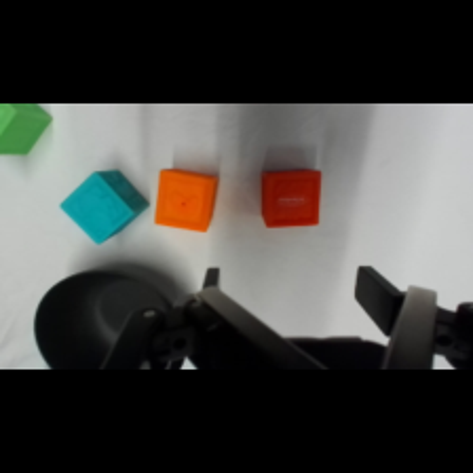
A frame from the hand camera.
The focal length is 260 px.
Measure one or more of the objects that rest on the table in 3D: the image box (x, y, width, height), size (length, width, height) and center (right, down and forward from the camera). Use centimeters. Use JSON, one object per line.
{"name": "teal cube", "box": [61, 171, 87, 74], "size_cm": [6.0, 5.9, 4.9], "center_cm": [-13.8, -3.4, 28.6]}

